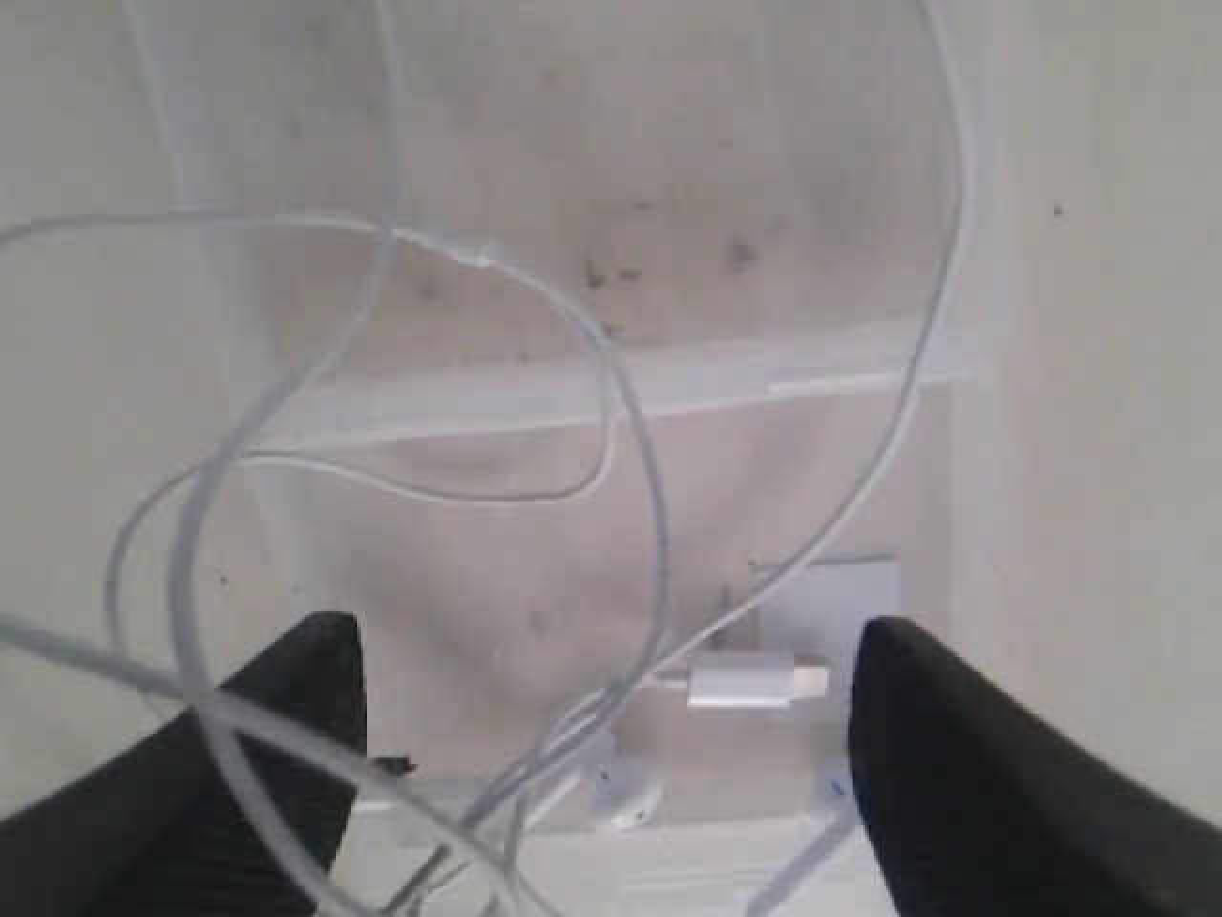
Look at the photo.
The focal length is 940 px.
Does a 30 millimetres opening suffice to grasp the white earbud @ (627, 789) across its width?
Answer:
yes
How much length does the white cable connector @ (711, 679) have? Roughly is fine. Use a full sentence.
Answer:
The longest measurement of the white cable connector @ (711, 679) is around 30 millimetres.
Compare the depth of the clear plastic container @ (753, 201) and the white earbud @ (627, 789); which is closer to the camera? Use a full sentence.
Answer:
Of the clear plastic container @ (753, 201) and the white earbud @ (627, 789), the shallower in depth is the clear plastic container.
